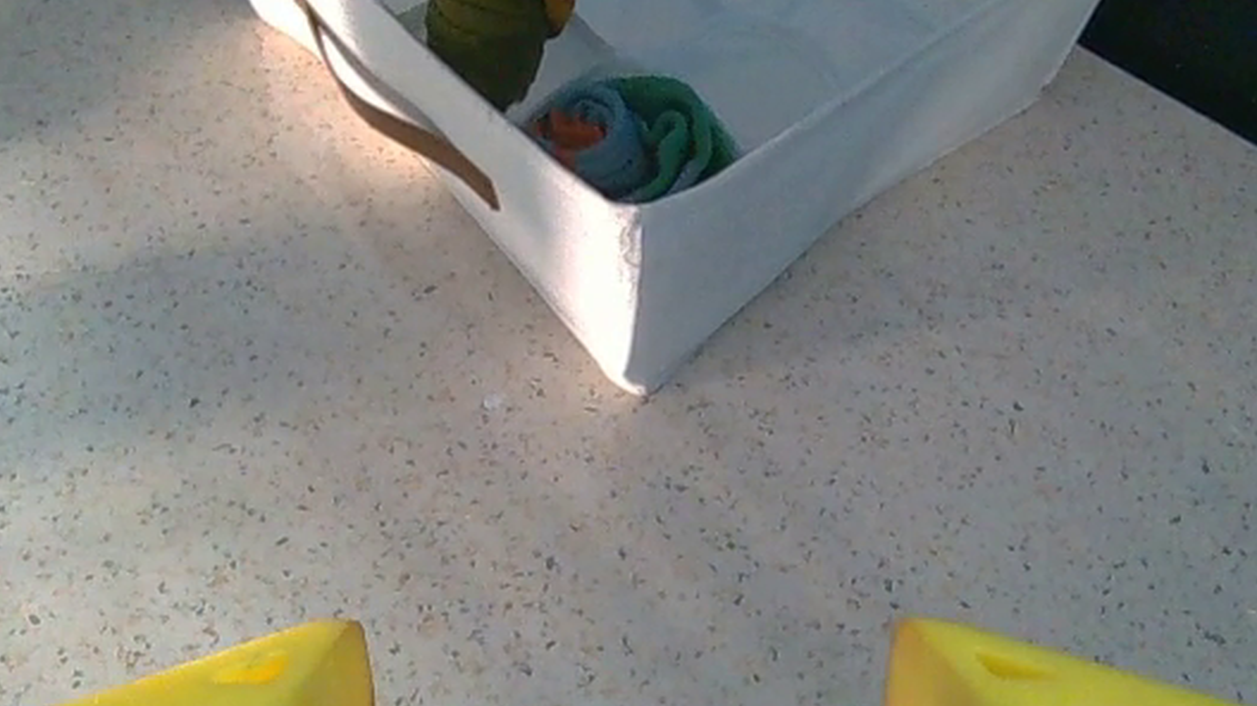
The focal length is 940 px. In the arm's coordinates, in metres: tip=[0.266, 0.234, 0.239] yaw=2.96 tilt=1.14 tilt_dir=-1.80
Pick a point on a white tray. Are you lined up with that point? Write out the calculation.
White tray: at (852, 158)
Where the gripper would land if lowered straight down: below the picture
Error right in the picture: about 0.107 m
Error up in the picture: about 0.255 m
Picture right, in the arm's axes = (cos(yaw), sin(yaw)) = (cos(2.96), sin(2.96)) = (-0.984, 0.181)
Picture up, in the arm's axes = (-sin(yaw), cos(yaw)) = (-0.181, -0.984)
Move = error right * picture right + error up * picture up = 0.107 * (-0.984, 0.181) + 0.255 * (-0.181, -0.984) = (-0.151, -0.232) m
Target = tip + move = (0.266, 0.234) + (-0.151, -0.232) = (0.115, 0.002) m
Distance to move = sqrt((-0.151)^2 + (-0.232)^2) = 0.277 m
Lined up (within 0.02 m)? 0.277 >= 0.02, so no
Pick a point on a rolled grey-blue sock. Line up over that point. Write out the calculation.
Rolled grey-blue sock: at (626, 134)
Where the gripper would land if lowered straight down: below the picture
Error right in the picture: about 0.012 m
Error up in the picture: about 0.226 m
Picture right, in the arm's axes = (cos(yaw), sin(yaw)) = (cos(2.96), sin(2.96)) = (-0.984, 0.181)
Picture up, in the arm's axes = (-sin(yaw), cos(yaw)) = (-0.181, -0.984)
Move = error right * picture right + error up * picture up = 0.012 * (-0.984, 0.181) + 0.226 * (-0.181, -0.984) = (-0.053, -0.220) m
Target = tip + move = (0.266, 0.234) + (-0.053, -0.220) = (0.213, 0.014) m
Distance to move = sqrt((-0.053)^2 + (-0.220)^2) = 0.226 m
Lined up to begin with (within 0.02 m)? 0.226 >= 0.02, so no
